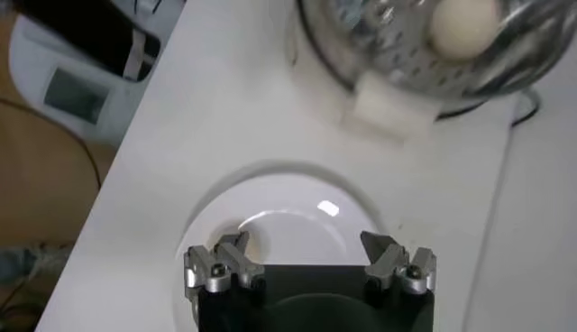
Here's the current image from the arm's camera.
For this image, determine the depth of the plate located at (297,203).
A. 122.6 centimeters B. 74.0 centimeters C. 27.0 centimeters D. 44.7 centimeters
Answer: D
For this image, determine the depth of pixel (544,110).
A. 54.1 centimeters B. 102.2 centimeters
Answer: A
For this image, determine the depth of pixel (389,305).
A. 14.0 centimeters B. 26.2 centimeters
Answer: A
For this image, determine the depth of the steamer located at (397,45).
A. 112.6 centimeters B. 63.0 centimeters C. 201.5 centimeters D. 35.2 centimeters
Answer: D
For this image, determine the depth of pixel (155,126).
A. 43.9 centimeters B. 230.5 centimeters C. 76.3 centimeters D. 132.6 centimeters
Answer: A
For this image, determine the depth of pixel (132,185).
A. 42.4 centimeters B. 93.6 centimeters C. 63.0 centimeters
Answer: A
